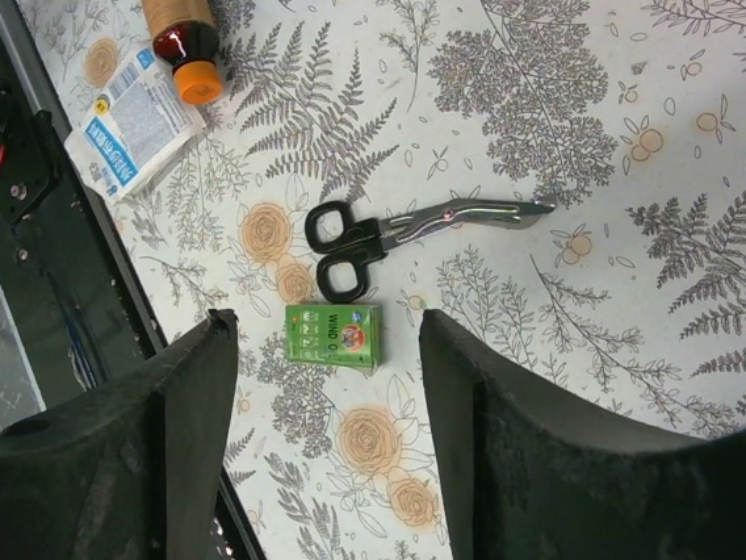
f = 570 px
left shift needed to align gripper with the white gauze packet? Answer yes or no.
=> Yes
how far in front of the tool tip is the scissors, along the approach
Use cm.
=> About 14.2 cm
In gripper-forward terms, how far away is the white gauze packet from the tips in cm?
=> About 24.8 cm
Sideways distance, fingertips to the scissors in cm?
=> 2.4 cm right
